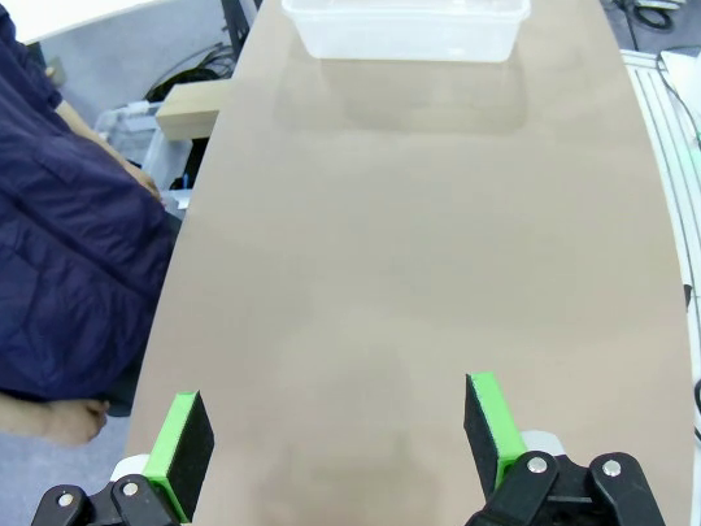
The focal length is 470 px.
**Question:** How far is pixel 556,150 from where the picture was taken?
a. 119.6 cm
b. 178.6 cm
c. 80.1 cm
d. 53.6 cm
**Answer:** d

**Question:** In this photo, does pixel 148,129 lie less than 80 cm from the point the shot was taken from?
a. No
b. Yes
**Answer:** a

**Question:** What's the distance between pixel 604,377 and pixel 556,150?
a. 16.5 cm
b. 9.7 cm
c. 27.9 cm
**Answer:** c

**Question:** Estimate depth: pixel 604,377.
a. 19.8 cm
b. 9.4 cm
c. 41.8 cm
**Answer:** c

